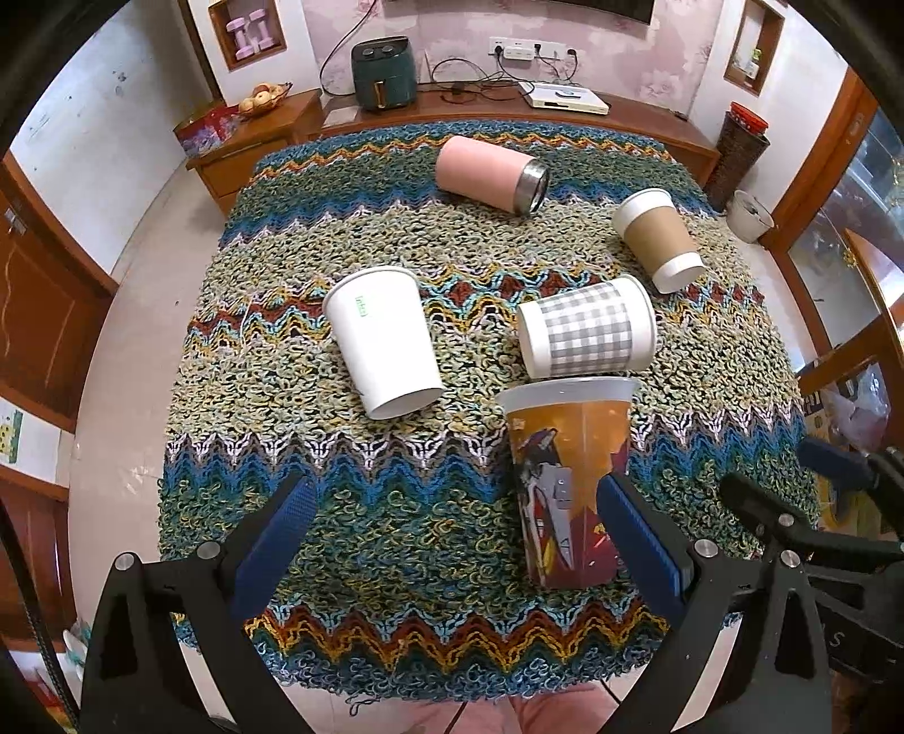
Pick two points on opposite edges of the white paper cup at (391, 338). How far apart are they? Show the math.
Physical span ~ 5.8 cm
Edge pixels: (342, 355), (427, 327)
Span in the image = sqrt((427 - 342)**2 + (355 - 327)**2) = 89 px
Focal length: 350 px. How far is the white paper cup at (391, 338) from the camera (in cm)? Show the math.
Distance = focal length * physical span / span in the image = 350 * 5.8 / 89 = 22.8 cm
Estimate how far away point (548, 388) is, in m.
0.172
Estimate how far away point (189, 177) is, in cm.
160.8
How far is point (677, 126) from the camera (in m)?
1.024
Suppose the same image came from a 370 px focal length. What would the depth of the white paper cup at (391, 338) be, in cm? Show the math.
Distance = focal length * physical span / span in the image = 370 * 5.8 / 89 = 24.1 cm
